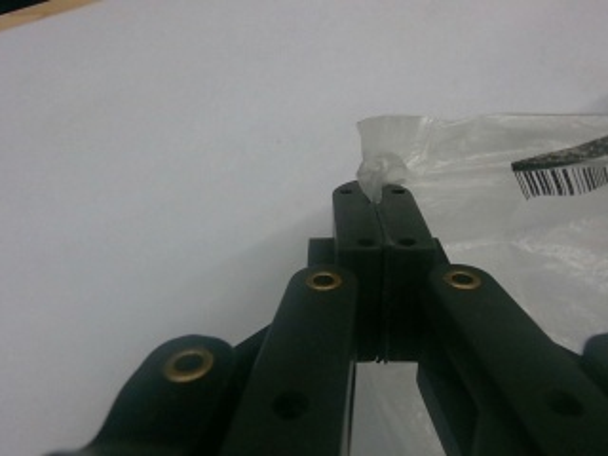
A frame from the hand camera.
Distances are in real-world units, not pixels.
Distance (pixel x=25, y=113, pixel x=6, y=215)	0.061 m
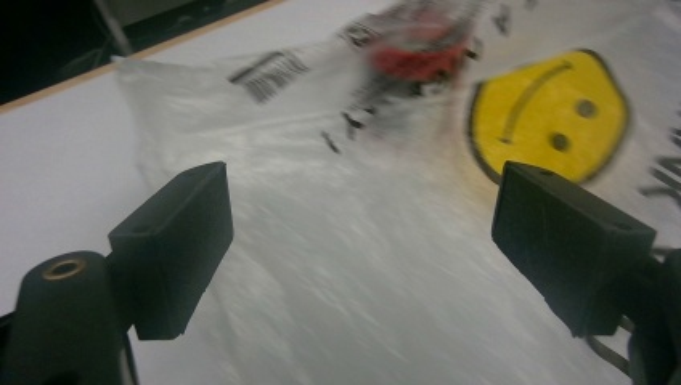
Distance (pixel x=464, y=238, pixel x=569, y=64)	0.126 m
